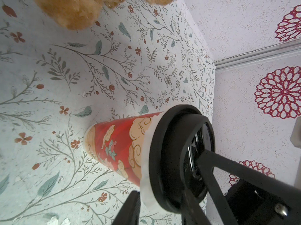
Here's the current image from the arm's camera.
To get my fingers lined up with the cup near column 115, row 146, which way and how far do I move sideways? -> The side offset from the fingertips to the cup near column 115, row 146 works out to 5.2 cm left.
How much farther forward along the tool axis is the cup near column 115, row 146 than the fingertips? -> Measured along the approach axis, the fingertips are short of the cup near column 115, row 146 by 5.7 cm.
